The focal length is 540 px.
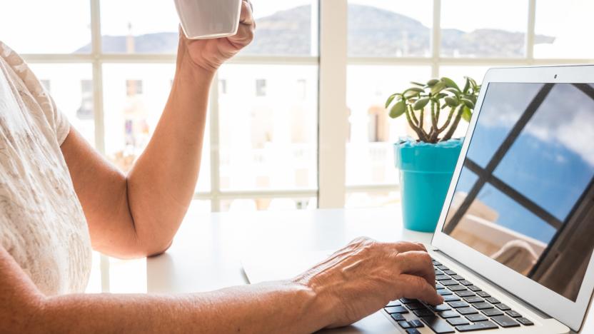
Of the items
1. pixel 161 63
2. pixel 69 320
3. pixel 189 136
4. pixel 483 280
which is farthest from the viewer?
pixel 161 63

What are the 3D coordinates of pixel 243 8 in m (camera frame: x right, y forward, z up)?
(-0.08, 0.80, 0.24)

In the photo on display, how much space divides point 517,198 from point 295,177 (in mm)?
1380

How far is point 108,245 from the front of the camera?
1.03 metres

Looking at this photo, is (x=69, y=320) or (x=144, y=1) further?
(x=144, y=1)

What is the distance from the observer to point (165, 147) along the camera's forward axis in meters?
1.00

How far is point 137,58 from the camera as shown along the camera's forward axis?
6.14ft

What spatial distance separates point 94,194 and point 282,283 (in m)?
0.56

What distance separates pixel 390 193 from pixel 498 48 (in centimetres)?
73

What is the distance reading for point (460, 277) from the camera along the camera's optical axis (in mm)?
725

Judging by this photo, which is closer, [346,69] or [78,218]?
[78,218]

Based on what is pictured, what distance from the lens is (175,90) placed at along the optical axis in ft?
3.28

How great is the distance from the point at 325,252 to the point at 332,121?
1.15 metres

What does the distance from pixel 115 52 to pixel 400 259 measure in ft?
5.01

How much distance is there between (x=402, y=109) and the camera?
3.51 ft

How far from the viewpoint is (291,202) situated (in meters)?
2.05

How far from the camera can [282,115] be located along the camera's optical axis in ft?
6.78

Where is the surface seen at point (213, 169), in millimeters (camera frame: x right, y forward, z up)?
(-306, 1957, -9)

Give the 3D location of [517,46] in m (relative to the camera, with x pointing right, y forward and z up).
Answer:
(0.89, 2.18, 0.49)

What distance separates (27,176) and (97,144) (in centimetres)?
125

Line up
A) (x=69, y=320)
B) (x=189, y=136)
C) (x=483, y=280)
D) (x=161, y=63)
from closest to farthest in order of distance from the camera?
(x=69, y=320)
(x=483, y=280)
(x=189, y=136)
(x=161, y=63)

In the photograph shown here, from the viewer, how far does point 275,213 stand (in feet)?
4.02

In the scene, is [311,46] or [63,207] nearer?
[63,207]
